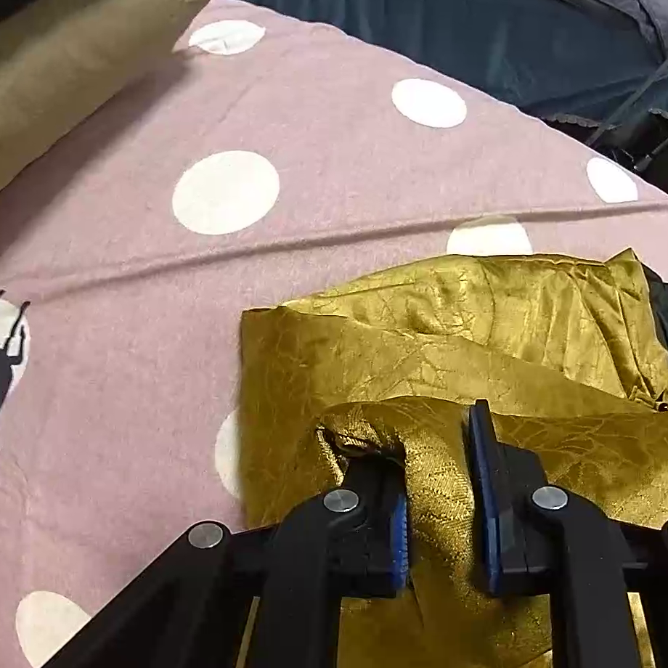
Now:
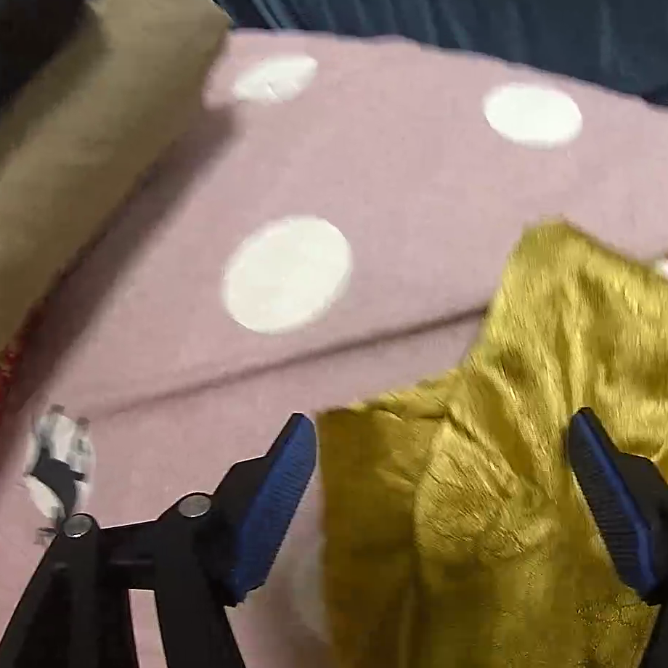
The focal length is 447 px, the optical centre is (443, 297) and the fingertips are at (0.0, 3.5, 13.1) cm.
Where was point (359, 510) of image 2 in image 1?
[275, 387]
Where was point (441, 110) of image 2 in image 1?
[359, 88]
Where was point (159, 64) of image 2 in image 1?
[163, 0]
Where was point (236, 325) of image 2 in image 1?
[181, 226]
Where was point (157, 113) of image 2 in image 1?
[151, 41]
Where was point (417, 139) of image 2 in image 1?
[338, 107]
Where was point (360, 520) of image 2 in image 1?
[273, 396]
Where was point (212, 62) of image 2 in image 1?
[198, 11]
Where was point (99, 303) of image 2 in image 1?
[51, 201]
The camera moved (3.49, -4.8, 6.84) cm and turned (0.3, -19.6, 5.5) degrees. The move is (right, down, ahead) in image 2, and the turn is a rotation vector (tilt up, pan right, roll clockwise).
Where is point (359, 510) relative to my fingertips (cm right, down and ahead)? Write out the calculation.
Same point in image 1: (275, 387)
Lens distortion: too large to triangulate
Depth by eye ≈ 16.5 cm
Right of the camera ≈ -3.4 cm
Down from the camera ≈ 8.6 cm
Offset = (right, down, depth) - fingertips = (-3.4, 8.6, 16.5) - (0.0, 3.5, 13.1) = (-3.4, 5.1, 3.4) cm
Between the fingers? no
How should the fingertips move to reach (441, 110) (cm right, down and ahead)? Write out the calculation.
Same point in image 1: (359, 88)
Lens distortion: too large to triangulate
Depth by eye ≈ 29.0 cm
Right of the camera ≈ -0.1 cm
Down from the camera ≈ -13.0 cm
Offset = (right, down, depth) - fingertips = (-0.1, -13.0, 29.0) - (0.0, 3.5, 13.1) = (-0.1, -16.5, 15.9) cm
Between the fingers? no
